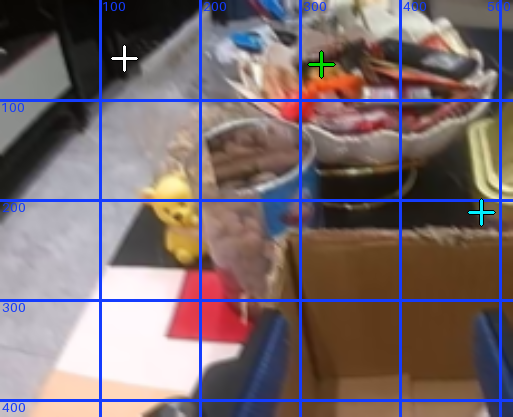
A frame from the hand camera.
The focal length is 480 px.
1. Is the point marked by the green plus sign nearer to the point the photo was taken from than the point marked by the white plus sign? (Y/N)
Y
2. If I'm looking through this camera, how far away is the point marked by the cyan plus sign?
Looking through the camera, the point marked by the cyan plus sign is about 0.338 m away.
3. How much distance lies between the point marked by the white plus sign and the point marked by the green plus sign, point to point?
Measured in 3D, the distance from the point marked by the white plus sign to the point marked by the green plus sign is 1.783 m.
